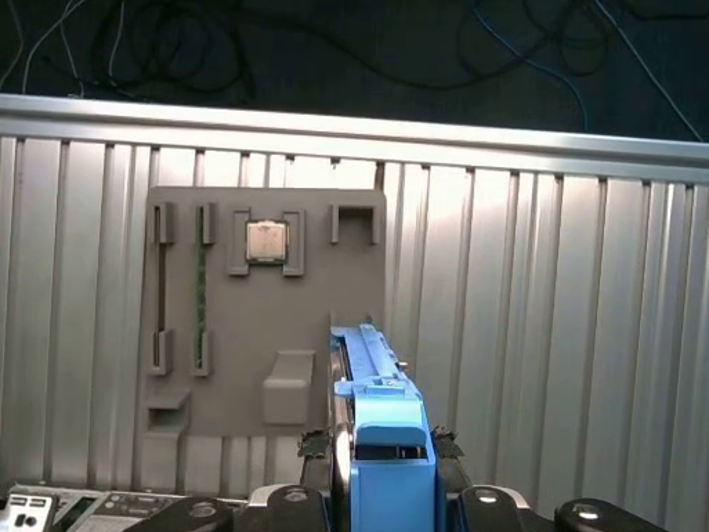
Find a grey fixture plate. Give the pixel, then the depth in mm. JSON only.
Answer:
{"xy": [310, 297], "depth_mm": 477}

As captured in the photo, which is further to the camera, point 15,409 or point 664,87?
point 664,87

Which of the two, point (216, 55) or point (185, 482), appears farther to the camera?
point (216, 55)

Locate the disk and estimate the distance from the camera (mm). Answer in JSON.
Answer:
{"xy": [389, 476], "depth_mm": 133}

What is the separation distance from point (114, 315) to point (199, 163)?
15.4 centimetres

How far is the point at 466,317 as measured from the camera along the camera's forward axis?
49.0 cm

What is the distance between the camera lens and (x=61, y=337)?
18.71 inches

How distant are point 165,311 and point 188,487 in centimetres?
15.9

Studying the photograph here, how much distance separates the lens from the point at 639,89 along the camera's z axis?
1.319 m

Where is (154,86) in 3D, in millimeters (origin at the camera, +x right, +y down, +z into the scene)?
(-481, -431, 1289)

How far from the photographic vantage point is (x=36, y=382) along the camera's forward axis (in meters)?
0.476

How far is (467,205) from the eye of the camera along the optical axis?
1.604 feet

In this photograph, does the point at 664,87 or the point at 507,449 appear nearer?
the point at 507,449

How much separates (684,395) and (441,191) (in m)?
0.289

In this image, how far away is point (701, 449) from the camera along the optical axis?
0.502m

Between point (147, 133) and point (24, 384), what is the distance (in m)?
0.249

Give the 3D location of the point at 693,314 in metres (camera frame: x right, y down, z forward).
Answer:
(0.306, 0.044, 0.499)

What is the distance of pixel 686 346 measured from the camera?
1.637ft

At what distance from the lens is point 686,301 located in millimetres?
498
